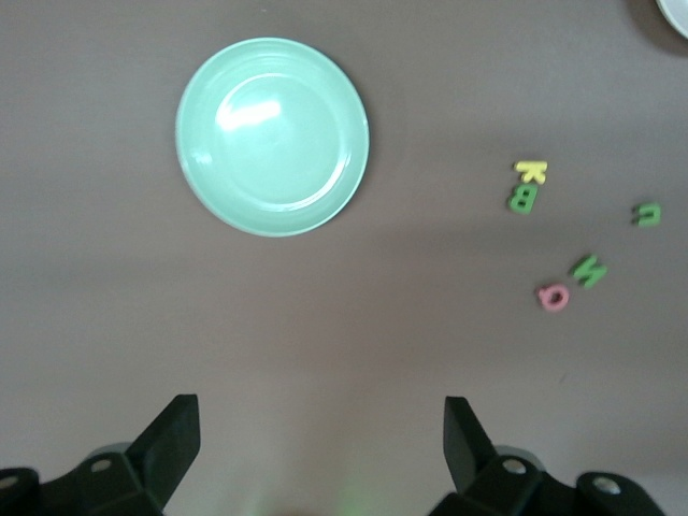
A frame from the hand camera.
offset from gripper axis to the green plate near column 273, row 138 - Left: 70 millimeters and up: 171 millimeters
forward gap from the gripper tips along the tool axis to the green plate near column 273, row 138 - 303 millimeters
